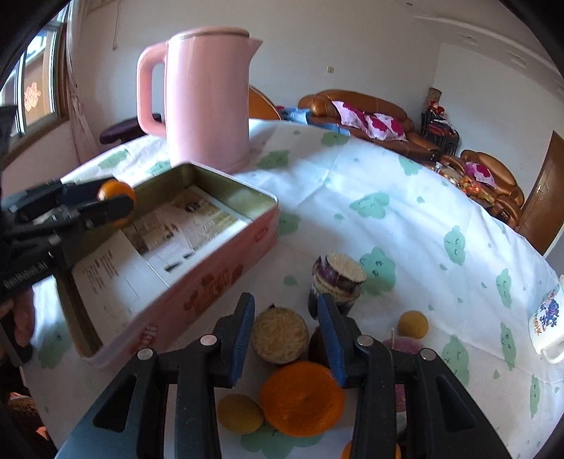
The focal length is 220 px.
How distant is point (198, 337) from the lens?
0.458 ft

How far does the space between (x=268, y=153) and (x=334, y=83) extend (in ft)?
9.023

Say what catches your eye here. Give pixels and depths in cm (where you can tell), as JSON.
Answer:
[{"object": "large orange", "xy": [302, 397], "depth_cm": 8.9}, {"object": "white printed mug", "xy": [548, 328]}, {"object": "tall pink plastic kettle", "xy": [204, 99], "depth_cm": 22.3}, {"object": "small yellow round fruit", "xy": [240, 413], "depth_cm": 9.0}]

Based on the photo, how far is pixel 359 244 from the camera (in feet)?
0.748

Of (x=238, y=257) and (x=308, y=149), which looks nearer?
(x=238, y=257)

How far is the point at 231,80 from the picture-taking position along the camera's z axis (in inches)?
8.73

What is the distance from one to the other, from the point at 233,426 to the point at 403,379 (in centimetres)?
9.2

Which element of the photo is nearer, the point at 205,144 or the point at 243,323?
the point at 243,323

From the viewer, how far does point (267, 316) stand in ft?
0.399

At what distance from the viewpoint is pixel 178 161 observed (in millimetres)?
289

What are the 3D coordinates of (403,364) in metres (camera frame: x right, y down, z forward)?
(0.045, 0.046, 0.064)

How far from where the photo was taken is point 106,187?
11.9 cm

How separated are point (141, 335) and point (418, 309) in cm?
22.4

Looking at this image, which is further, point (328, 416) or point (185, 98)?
point (185, 98)

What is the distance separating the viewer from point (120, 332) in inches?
3.35

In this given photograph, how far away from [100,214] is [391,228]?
298 millimetres

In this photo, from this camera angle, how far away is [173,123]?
0.822 ft

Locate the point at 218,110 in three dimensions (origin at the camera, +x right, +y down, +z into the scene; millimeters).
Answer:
(-90, -178, 241)
